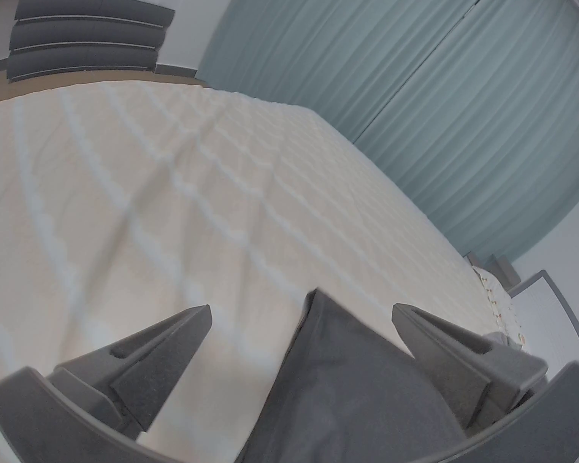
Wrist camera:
What's the depth to the point at (213, 351)? Roughly is fine. Don't use digits.
Answer: one hundred thirty-three millimetres
I want to know how far the point at (222, 349) is from the camera. Roughly is fine. Don't use digits.
Answer: one hundred thirty-eight millimetres
what is the distance from camera to the point at (288, 92) minus the distance to the point at (435, 151)
Roughly is fine. Don't use digits.
Answer: two hundred fifty-five millimetres
How far from the camera would you say the point at (467, 216) is? Roughly is fine. Don't use digits.
Answer: one thousand one hundred forty-six millimetres
what depth is the point at (290, 81) at
Roughly is fine. Don't use digits.
Answer: one thousand two hundred sixty millimetres
Measure the point at (432, 147) to the point at (435, 151), straight line. Roughly is fine. Don't use digits.
Answer: thirty millimetres
